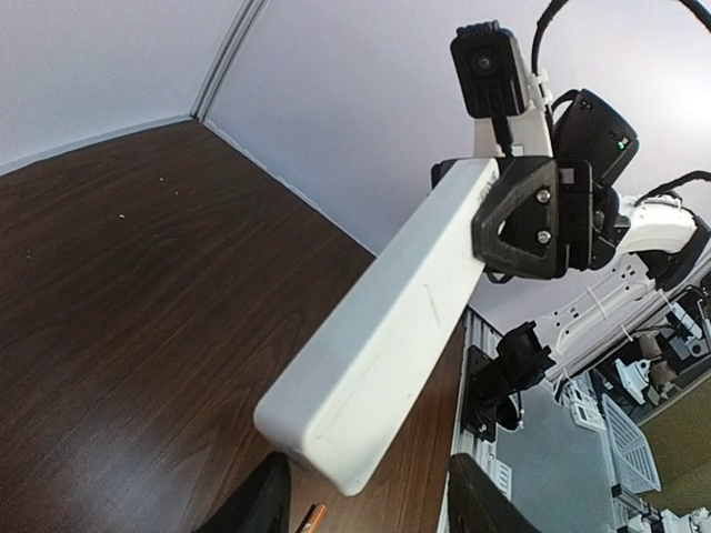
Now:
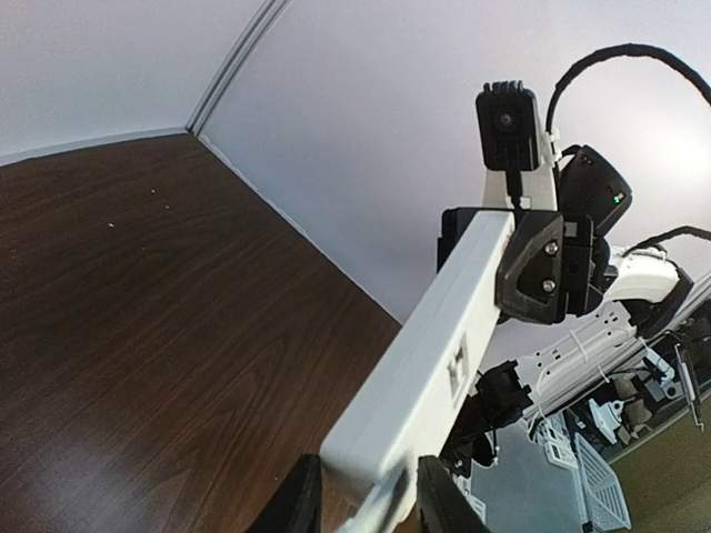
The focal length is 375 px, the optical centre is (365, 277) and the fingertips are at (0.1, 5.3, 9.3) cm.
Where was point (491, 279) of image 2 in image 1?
[465, 228]
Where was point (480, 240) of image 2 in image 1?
[454, 188]
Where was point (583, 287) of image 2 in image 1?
[585, 237]
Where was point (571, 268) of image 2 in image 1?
[570, 217]
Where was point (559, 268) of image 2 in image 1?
[555, 217]
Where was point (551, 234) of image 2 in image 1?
[541, 180]
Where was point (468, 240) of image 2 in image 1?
[441, 189]
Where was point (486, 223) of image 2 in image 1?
[463, 171]
